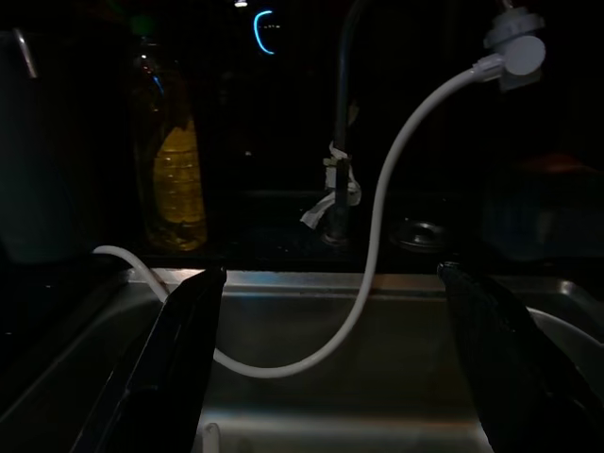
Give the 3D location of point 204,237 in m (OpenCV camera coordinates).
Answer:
(-0.122, 0.024, 0.485)

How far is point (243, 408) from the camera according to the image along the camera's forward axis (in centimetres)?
48.1

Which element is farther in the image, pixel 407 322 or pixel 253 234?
pixel 253 234

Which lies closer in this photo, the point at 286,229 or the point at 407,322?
the point at 407,322

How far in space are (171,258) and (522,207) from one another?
41.5cm

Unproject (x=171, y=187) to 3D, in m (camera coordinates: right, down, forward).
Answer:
(-0.157, -0.037, 0.465)

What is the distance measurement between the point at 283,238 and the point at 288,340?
0.13m

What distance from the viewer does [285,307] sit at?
45.1 centimetres

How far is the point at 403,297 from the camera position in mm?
440

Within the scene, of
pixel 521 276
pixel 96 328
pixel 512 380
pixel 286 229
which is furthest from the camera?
pixel 286 229

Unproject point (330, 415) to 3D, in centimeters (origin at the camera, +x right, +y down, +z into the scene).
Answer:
(3.8, 24.9, 48.1)

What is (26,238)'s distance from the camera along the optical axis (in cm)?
41.9

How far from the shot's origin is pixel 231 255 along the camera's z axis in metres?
0.47

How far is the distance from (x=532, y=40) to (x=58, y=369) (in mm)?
486

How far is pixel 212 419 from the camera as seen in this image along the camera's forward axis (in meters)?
0.48

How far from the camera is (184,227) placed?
0.48m

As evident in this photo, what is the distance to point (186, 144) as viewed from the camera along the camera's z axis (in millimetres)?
442

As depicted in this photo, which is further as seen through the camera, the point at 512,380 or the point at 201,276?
the point at 201,276

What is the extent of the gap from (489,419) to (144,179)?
0.46m

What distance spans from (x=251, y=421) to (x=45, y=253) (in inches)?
12.31

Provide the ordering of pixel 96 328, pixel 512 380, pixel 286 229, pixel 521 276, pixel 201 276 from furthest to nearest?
1. pixel 286 229
2. pixel 521 276
3. pixel 96 328
4. pixel 201 276
5. pixel 512 380

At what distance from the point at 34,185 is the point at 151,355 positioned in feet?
1.39

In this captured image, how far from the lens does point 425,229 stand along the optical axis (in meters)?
0.48
